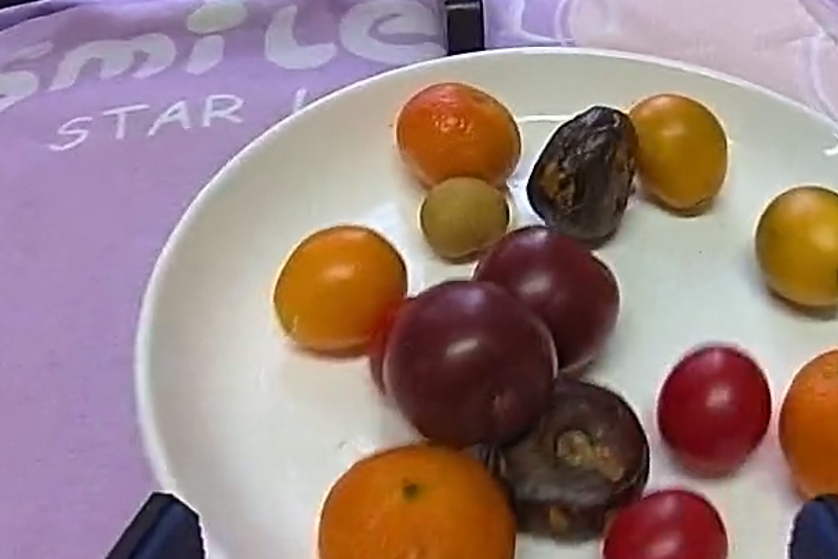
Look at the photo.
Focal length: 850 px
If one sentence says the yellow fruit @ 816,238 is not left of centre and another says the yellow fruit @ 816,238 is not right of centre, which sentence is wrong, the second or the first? The second
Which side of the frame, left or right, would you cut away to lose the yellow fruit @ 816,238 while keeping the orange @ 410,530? Right
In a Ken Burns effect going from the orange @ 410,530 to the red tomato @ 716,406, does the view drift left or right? Right
